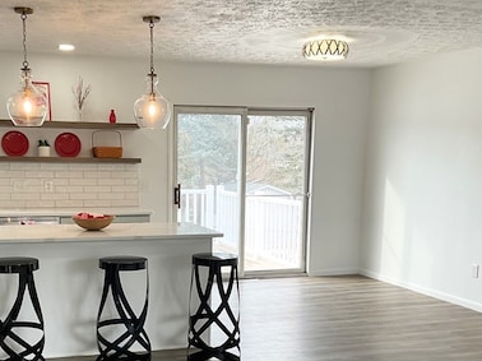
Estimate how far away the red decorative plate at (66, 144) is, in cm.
669.9
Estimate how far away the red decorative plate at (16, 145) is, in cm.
657.0
